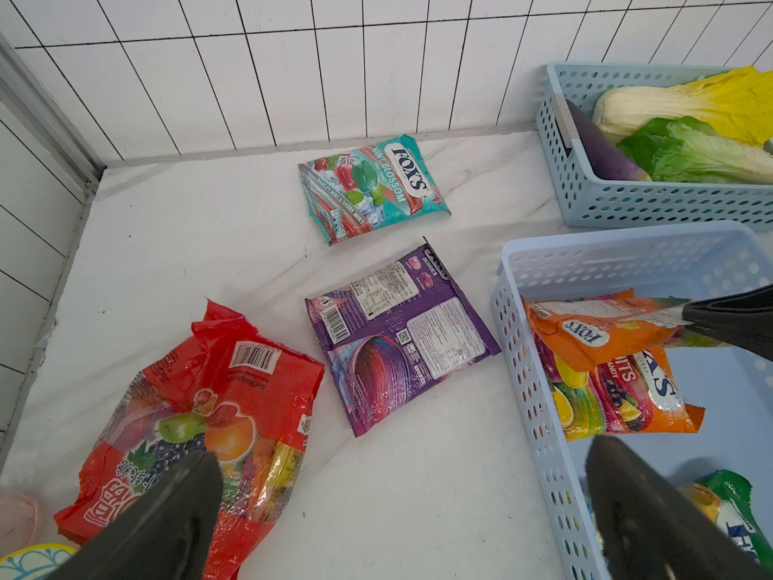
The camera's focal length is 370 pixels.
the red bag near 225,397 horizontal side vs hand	Left
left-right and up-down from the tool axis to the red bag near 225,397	Left: 12.4 cm, down: 13.5 cm
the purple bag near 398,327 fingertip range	25.7 cm
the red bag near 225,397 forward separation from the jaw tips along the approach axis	14.7 cm
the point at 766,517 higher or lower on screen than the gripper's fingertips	Lower
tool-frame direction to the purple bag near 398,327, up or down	Down
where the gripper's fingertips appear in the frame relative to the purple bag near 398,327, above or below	Below
